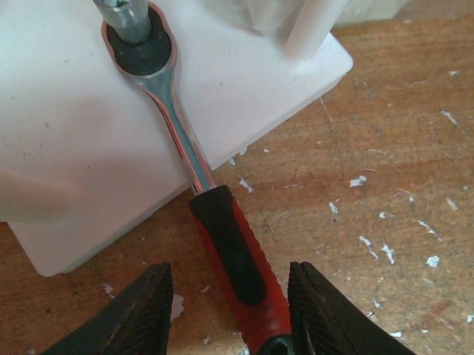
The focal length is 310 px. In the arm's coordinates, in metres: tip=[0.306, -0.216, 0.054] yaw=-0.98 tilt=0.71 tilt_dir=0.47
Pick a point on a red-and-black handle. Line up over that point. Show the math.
Red-and-black handle: at (250, 287)
Going straight down, the gripper lands at: (226, 274)
Gap right in the picture ≈ 0.009 m
Gap up in the picture ≈ -0.005 m
Picture right, in the arm's axes = (cos(yaw), sin(yaw)) = (cos(-0.98), sin(-0.98)) = (0.557, -0.830)
Picture up, in the arm's axes = (-sin(yaw), cos(yaw)) = (0.830, 0.557)
Move = gap right * picture right + gap up * picture up = 0.009 * (0.557, -0.830) + (-0.005) * (0.830, 0.557) = (0.001, -0.010) m
New position = tip + move = (0.306, -0.216) + (0.001, -0.010) = (0.307, -0.226) m
Distance to move = sqrt(0.001^2 + (-0.010)^2) = 0.010 m
Lined up to begin with (within 0.02 m)? 0.010 < 0.02, so yes
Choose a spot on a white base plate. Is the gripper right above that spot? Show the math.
White base plate: at (57, 115)
Going straight down, the gripper lands at: (226, 274)
Gap right in the picture ≈ -0.069 m
Gap up in the picture ≈ 0.062 m
Picture right, in the arm's axes = (cos(yaw), sin(yaw)) = (cos(-0.98), sin(-0.98)) = (0.557, -0.830)
Picture up, in the arm's axes = (-sin(yaw), cos(yaw)) = (0.830, 0.557)
Move = gap right * picture right + gap up * picture up = -0.069 * (0.557, -0.830) + 0.062 * (0.830, 0.557) = (0.013, 0.092) m
New position = tip + move = (0.306, -0.216) + (0.013, 0.092) = (0.319, -0.124) m
Distance to move = sqrt(0.013^2 + 0.092^2) = 0.093 m
Lined up (within 0.02 m)? 0.093 >= 0.02, so no
